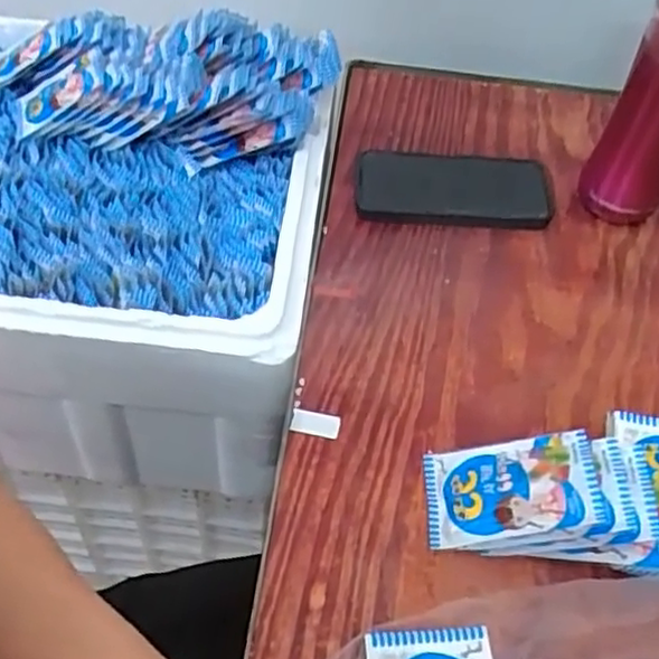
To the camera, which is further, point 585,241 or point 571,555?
point 585,241

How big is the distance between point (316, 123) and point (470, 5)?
26.1 centimetres

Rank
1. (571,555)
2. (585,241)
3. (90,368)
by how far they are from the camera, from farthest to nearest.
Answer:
(585,241)
(90,368)
(571,555)

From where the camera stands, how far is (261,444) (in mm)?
612

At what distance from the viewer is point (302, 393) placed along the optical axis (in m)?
0.519

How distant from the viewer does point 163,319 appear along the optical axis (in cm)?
52.7

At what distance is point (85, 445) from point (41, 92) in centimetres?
35.0

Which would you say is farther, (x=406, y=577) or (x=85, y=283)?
(x=85, y=283)

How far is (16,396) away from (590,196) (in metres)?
0.517

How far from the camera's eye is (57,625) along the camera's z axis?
0.323 m

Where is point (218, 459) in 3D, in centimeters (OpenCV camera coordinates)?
(-9.4, 11.0, 62.7)

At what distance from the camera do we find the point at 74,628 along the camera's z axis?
32.4 cm

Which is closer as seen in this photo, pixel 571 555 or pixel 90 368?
pixel 571 555

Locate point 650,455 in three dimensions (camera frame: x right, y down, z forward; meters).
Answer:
(0.206, 0.081, 0.483)

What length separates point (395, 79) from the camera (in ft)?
2.507

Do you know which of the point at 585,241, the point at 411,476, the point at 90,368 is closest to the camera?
the point at 411,476

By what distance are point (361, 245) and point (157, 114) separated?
0.230 meters

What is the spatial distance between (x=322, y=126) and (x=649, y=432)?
394mm

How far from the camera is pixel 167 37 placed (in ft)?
2.375

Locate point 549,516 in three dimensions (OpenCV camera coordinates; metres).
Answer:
(0.131, 0.111, 0.444)

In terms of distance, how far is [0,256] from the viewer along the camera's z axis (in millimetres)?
601

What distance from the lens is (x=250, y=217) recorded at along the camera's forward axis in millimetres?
627

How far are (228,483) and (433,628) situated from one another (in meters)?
0.281
